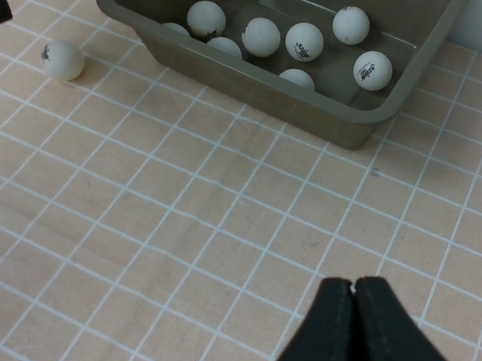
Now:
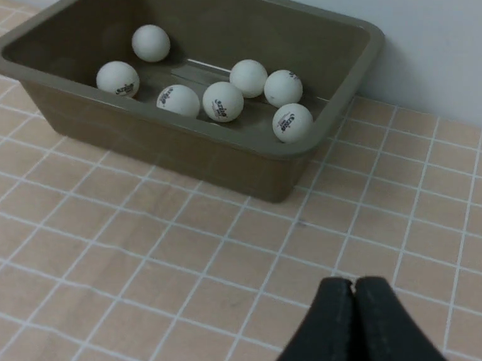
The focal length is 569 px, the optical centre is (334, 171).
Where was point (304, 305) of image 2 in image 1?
[371, 251]
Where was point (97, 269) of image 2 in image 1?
[199, 201]
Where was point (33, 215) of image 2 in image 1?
[144, 145]
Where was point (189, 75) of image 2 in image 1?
[275, 5]
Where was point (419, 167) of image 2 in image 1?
out of view
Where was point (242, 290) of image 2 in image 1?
[320, 232]
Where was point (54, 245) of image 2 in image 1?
[163, 176]
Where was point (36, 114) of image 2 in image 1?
[139, 42]
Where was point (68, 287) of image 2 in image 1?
[176, 215]
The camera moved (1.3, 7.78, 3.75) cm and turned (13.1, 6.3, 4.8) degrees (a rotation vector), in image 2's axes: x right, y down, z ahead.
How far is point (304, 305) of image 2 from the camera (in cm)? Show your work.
Match in image 1: (371, 251)
Lens distortion: small
Corrected for the turn = (371, 251) rotated by (-13.1, -6.3, -4.8) degrees = (321, 389)
Disparity in y = 389 - 305 = 84 px
Pixels from centre = 389 - 171 = 218 px
Depth = (focal length * move down - pixels from centre * move ahead) / disparity = (569 * 7.78 - 218 * 3.75) / 84 = (4426.82 - 817.5) / 84 = 3609.32 / 84 = 43.0 cm
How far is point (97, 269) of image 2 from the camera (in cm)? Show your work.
Match in image 1: (199, 201)
Lens distortion: small
Corrected for the turn = (199, 201) rotated by (-13.1, -6.3, -4.8) degrees = (132, 354)
Disparity in y = 354 - 269 = 85 px
Pixels from centre = 354 - 171 = 183 px
Depth = (focal length * move down - pixels from centre * move ahead) / disparity = (569 * 7.78 - 183 * 3.75) / 85 = (4426.82 - 686.25) / 85 = 3740.57 / 85 = 44.0 cm
